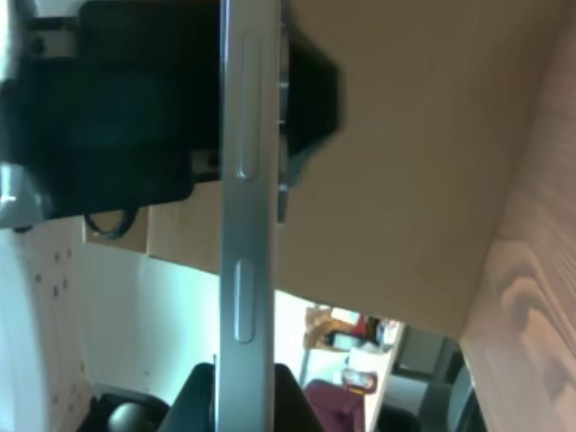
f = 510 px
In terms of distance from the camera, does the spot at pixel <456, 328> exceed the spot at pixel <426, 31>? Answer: Yes
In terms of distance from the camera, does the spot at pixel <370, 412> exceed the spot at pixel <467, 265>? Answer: Yes
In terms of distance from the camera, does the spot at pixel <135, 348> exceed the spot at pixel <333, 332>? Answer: Yes
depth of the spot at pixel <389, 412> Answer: 2.54 m
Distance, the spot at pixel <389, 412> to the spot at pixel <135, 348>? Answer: 1.79 m
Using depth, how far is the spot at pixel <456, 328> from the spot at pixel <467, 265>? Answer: 0.12 m
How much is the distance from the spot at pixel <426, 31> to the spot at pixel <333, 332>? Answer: 1.84 m
